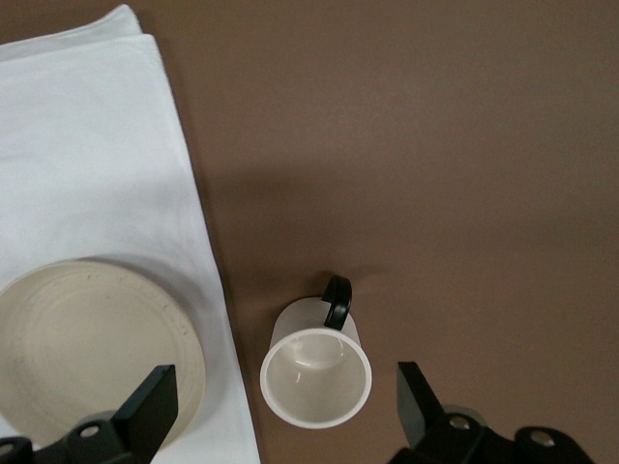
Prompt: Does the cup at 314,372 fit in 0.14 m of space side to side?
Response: yes

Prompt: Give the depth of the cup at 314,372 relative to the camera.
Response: 0.401 m or so.

